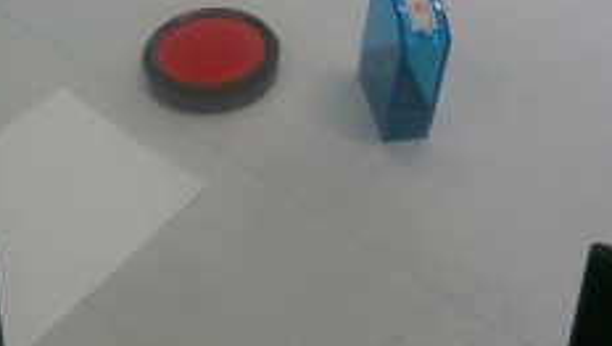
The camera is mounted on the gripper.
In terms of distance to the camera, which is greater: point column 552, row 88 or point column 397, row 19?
Point column 552, row 88, I'd say.
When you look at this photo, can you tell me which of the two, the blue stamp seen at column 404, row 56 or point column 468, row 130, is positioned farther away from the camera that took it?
My answer is point column 468, row 130.
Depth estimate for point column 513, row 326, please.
The camera is 21.4 cm from point column 513, row 326.
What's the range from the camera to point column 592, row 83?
30.0 cm, roughly.
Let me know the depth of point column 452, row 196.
Close to 25.2 cm.
